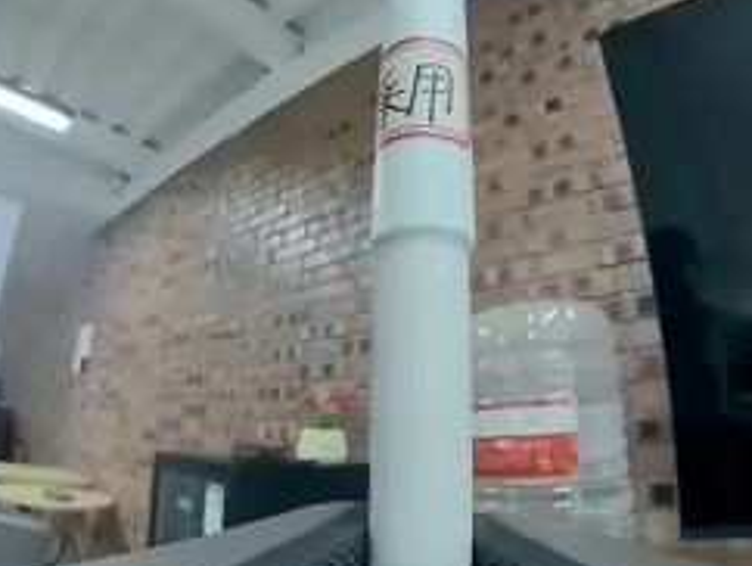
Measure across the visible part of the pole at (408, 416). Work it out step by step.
Physical span ≈ 2.1 cm
Edge pixels: (371, 416), (470, 416)
Span in the image = 470 - 371 = 99 px
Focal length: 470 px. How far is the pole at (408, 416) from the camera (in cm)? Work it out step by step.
Depth = focal length * physical span / span in the image = 470 * 2.1 / 99 = 10.0 cm
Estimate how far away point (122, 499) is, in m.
1.966
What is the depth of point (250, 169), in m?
2.088
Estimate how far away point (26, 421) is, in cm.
333.0
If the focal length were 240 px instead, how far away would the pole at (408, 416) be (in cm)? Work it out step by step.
Depth = focal length * physical span / span in the image = 240 * 2.1 / 99 = 5.1 cm
